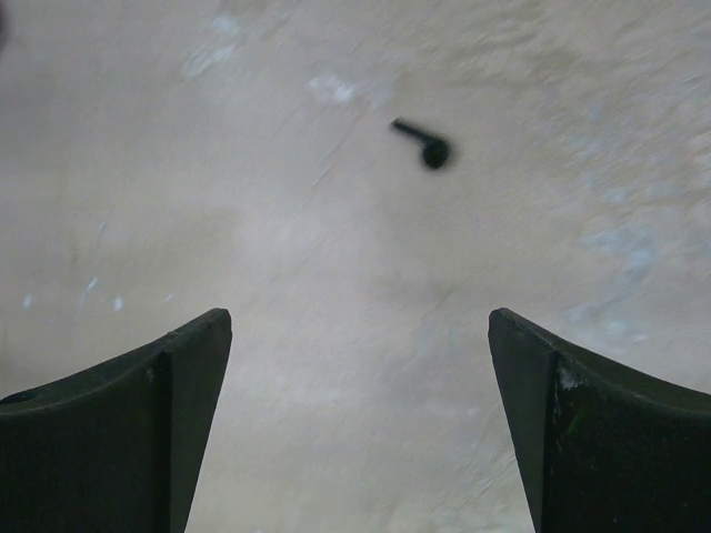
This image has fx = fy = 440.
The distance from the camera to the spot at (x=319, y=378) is 9.5 inches.
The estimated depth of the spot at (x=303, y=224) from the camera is 9.2 inches.
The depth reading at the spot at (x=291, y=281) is 9.4 inches.
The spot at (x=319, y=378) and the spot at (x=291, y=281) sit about 2.2 inches from each other.
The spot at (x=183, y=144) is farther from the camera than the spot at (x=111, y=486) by 6.5 inches.
